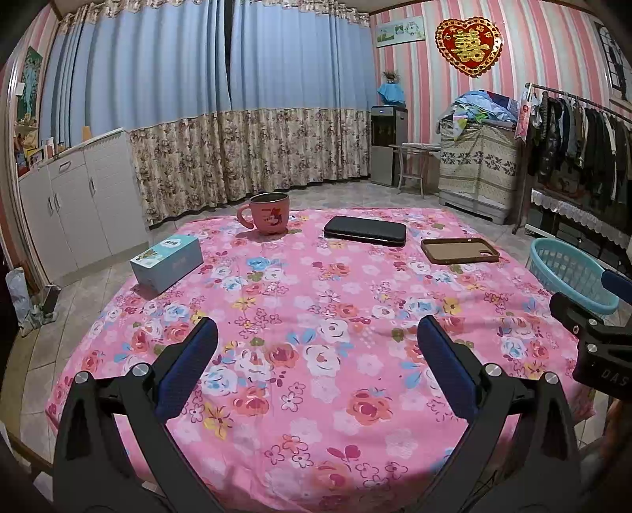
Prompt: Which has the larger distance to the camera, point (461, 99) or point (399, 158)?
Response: point (399, 158)

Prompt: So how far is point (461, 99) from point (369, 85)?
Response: 4.6 feet

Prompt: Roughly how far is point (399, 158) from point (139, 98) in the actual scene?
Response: 9.4 feet

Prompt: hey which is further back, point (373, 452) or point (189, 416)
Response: point (189, 416)

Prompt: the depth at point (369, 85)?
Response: 8.8 feet

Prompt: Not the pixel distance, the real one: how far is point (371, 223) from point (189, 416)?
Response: 1.4 feet

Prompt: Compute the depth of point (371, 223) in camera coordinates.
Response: 1.6 feet

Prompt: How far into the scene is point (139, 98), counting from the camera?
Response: 4.6 feet

